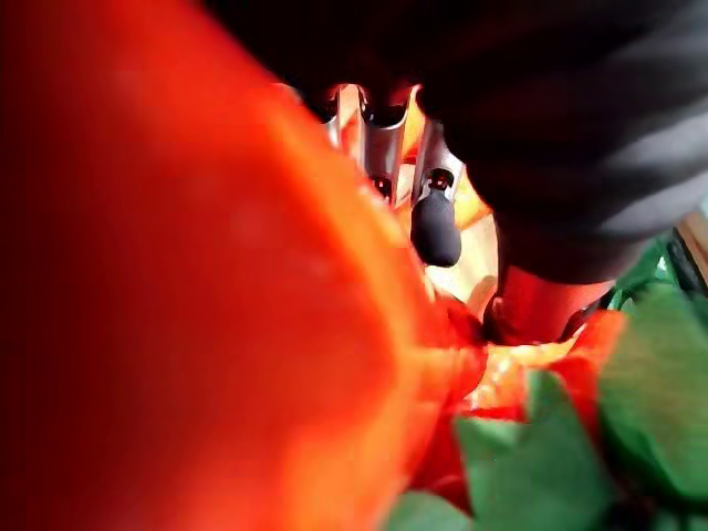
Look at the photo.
1. I'd like the distance from the camera to the spot at pixel (309, 507).
Its depth is about 74mm.
2. How far is it from the spot at pixel (309, 507) over to the big orange carrot seen at (220, 288)?
Around 52mm, point to point.
3. Estimate depth: the big orange carrot seen at (220, 288).
Maybe 72mm.
4. need distance the spot at pixel (320, 435) to the spot at pixel (167, 457)
Looks like 30mm.
5. I want to know how far the spot at pixel (311, 354) is from the camera.
Its depth is about 77mm.
6. How far is the spot at pixel (160, 51) away from the spot at pixel (219, 166)?
Estimated: 26mm.
7. distance camera the spot at pixel (108, 456)
Depth: 61mm.
